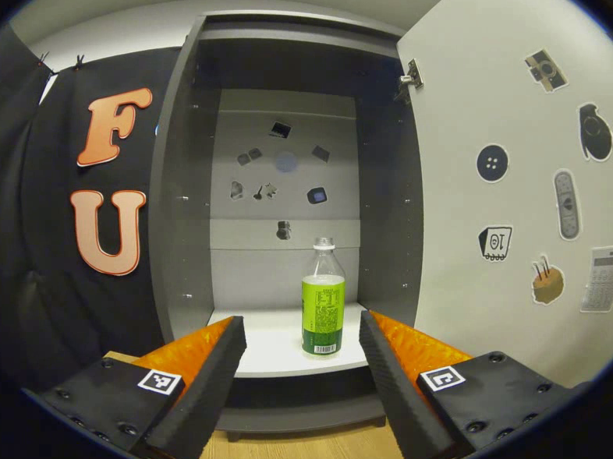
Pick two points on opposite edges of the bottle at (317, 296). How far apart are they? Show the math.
Actual size ≈ 6.0 cm
Edges: (302, 296), (344, 296)
Size in pixels = 344 - 302 = 42 px
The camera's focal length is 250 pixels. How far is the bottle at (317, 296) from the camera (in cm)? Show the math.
Depth = focal length * actual size / size in pixels = 250 * 6.0 / 42 = 35.7 cm
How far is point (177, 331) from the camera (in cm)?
26.4
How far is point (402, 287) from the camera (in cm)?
40.1
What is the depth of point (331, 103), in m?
0.650
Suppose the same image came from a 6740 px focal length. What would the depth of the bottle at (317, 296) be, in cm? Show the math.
Depth = focal length * actual size / size in pixels = 6740 * 6.0 / 42 = 962.9 cm
